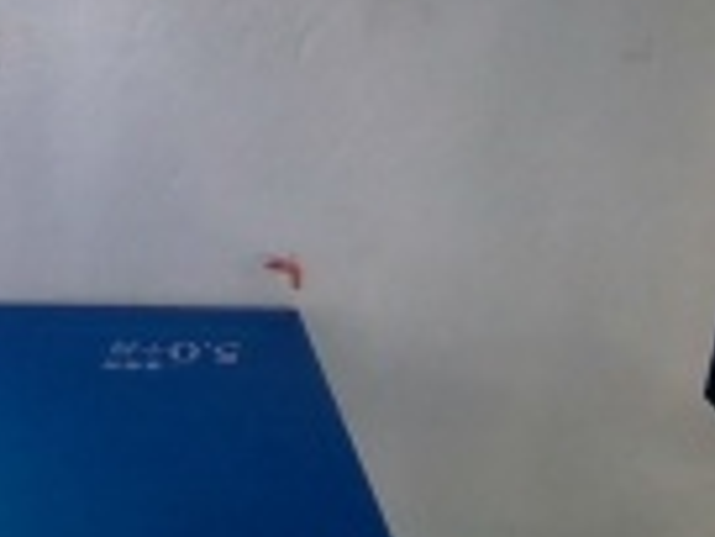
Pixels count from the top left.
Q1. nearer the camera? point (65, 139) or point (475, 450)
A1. point (65, 139)

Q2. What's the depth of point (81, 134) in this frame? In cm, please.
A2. 27.7

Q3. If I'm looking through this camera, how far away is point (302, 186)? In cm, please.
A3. 29.5

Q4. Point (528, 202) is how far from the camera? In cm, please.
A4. 31.0

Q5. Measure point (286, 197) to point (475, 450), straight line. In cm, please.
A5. 9.0

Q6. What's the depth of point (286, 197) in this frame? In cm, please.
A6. 29.5

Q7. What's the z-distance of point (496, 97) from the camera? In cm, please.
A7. 29.8

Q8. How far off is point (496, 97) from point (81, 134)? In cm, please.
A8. 10.4

